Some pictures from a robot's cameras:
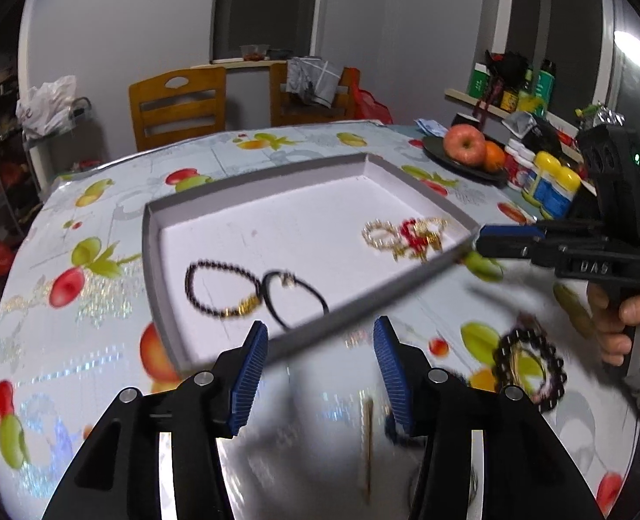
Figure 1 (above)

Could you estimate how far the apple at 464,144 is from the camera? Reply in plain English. 407 mm, roughly.
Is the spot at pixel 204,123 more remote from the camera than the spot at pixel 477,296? Yes.
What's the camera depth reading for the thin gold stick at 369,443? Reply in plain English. The thin gold stick at 369,443 sits about 128 mm away.
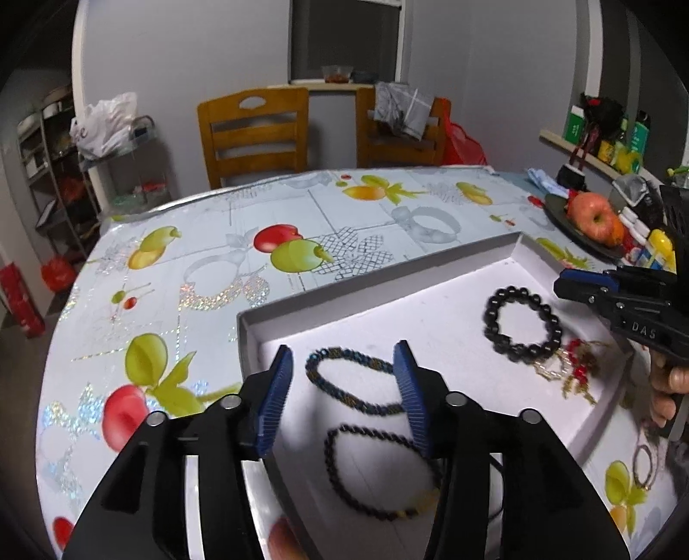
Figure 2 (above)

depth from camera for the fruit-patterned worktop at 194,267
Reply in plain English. 238 mm from the camera.
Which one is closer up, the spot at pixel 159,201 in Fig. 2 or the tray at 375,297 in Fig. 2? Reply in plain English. The tray at 375,297 in Fig. 2 is closest.
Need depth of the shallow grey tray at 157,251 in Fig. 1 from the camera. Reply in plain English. It's 217 mm away.
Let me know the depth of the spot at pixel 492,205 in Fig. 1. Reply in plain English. It's roughly 370 mm from the lens.
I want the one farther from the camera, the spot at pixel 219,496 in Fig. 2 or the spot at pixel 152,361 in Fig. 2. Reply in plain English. That would be the spot at pixel 152,361 in Fig. 2.
